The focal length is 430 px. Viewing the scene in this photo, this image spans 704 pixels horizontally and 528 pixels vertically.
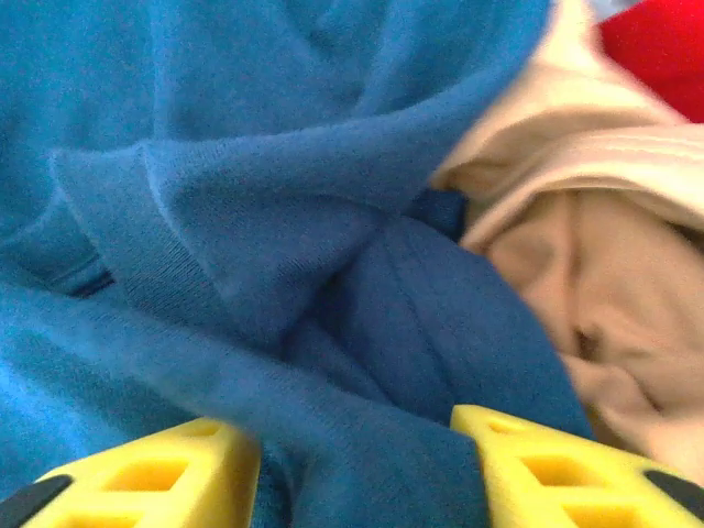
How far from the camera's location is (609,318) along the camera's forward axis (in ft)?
0.289

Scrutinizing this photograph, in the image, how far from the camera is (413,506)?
0.219ft

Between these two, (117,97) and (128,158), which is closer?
(128,158)

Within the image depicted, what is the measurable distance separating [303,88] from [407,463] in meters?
0.094

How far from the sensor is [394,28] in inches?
4.07

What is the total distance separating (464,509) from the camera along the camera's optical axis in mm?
69

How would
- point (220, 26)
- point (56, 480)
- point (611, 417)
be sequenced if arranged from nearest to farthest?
point (56, 480) → point (611, 417) → point (220, 26)

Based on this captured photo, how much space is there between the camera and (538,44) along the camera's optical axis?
9.4 cm

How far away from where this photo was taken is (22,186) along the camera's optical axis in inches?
5.98

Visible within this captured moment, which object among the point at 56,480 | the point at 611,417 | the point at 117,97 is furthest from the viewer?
the point at 117,97

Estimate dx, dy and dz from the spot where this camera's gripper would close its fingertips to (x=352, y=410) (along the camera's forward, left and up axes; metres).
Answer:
(-0.022, 0.001, 0.011)

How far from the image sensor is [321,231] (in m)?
0.093

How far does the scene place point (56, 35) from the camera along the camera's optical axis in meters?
0.152

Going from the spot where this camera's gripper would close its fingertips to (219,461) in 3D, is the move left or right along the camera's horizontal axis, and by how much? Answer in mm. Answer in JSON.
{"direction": "left", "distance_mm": 22}

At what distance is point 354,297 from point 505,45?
0.214ft

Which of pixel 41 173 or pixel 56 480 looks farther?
pixel 41 173

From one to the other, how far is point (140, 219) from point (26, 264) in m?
0.081

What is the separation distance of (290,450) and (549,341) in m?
0.057

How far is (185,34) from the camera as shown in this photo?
0.122 m

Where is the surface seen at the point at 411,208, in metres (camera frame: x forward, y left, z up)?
(0.113, -0.017, 0.015)

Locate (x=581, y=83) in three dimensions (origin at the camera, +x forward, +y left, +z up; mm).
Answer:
(91, -50, 39)

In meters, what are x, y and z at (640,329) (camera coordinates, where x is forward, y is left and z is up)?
(0.085, -0.059, -0.013)

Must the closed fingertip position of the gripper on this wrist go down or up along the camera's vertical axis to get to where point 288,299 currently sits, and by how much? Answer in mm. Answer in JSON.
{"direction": "up", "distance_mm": 28}

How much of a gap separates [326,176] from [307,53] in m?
0.050

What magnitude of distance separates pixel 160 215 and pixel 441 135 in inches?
2.31

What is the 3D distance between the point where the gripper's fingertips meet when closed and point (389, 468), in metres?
0.026

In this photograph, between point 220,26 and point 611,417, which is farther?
point 220,26
